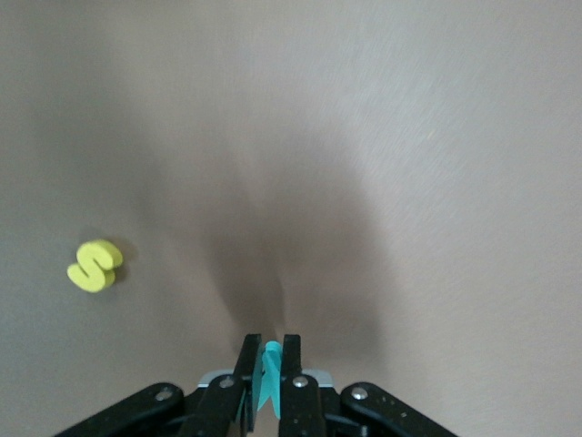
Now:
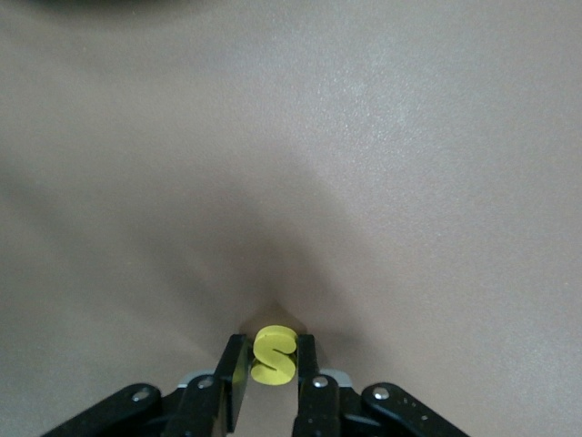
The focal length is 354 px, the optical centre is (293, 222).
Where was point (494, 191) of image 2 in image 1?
[323, 190]
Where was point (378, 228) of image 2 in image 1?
[215, 188]
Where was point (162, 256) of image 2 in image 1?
[33, 152]
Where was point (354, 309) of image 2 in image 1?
[176, 253]
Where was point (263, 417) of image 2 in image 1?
[79, 320]
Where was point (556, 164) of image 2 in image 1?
[385, 184]
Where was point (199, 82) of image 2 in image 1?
[100, 14]
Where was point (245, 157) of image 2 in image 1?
[121, 91]
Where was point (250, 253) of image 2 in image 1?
[104, 174]
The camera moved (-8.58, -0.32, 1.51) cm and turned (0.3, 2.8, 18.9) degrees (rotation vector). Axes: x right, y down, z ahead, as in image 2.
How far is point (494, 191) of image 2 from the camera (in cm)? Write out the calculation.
Same point in image 1: (323, 190)
Lens distortion: small
Corrected for the turn = (323, 190) rotated by (-0.3, -2.8, -18.9) degrees = (294, 187)
Shift in x = 294 − 494 = -200 px
Pixels from centre = 294 − 293 = 1 px
Depth = (focal length × move right − pixels from centre × move ahead) / shift = (354 × (-8.58) − 1 × 1.51) / (-200) = (-3037.32 − 1.51) / (-200) = -3038.83 / (-200) = 15.2 cm
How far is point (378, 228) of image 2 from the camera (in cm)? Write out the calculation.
Same point in image 1: (215, 188)
Lens distortion: small
Corrected for the turn = (215, 188) rotated by (-0.3, -2.8, -18.9) degrees = (190, 220)
Shift in x = 190 − 378 = -188 px
Pixels from centre = 190 − 293 = -103 px
Depth = (focal length × move right − pixels from centre × move ahead) / shift = (354 × (-8.58) − (-103) × 1.51) / (-188) = (-3037.32 − (-155.53)) / (-188) = -2881.79 / (-188) = 15.3 cm
